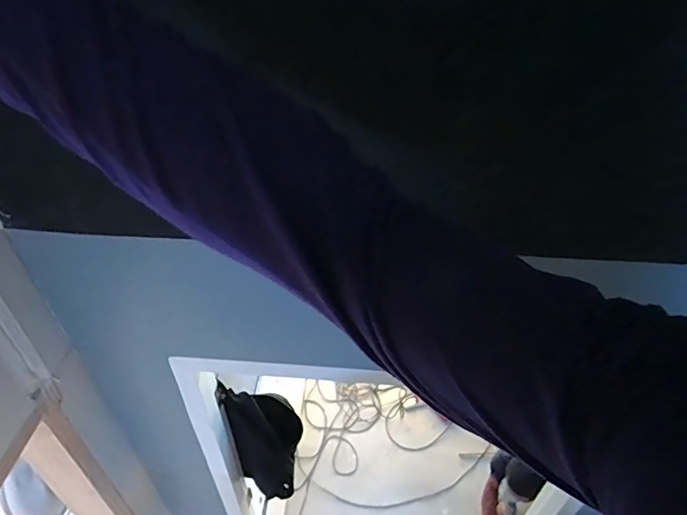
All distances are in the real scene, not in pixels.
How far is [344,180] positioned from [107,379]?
0.846 m

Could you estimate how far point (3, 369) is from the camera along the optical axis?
0.700m

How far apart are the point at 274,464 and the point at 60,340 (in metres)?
0.664

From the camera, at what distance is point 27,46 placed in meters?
0.204

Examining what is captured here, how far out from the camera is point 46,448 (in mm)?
818

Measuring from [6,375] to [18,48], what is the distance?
0.685 meters

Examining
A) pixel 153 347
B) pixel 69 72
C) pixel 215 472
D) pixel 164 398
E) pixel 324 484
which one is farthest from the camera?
pixel 324 484

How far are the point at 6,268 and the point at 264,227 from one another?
2.030 ft

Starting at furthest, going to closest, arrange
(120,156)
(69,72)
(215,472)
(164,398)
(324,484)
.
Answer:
(324,484), (215,472), (164,398), (120,156), (69,72)

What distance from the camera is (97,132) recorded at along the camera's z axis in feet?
0.745

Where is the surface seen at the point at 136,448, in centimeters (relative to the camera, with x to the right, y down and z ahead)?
(-48.2, 44.4, 108.7)

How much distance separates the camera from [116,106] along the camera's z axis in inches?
8.63

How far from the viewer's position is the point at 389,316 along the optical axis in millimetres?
245

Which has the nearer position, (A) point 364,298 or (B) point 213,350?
(A) point 364,298

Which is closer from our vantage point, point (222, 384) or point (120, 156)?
point (120, 156)

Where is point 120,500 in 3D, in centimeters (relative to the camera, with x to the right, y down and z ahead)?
(-50.8, 55.1, 106.4)

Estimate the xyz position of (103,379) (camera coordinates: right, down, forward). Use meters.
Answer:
(-0.469, 0.237, 0.902)

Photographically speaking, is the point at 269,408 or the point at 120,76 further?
the point at 269,408

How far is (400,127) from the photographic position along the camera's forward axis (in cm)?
56.2

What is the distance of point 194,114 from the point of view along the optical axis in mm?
231

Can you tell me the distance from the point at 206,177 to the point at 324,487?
9.079 ft

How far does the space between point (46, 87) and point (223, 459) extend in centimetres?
104.3

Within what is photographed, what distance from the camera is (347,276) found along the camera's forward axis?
0.821 feet
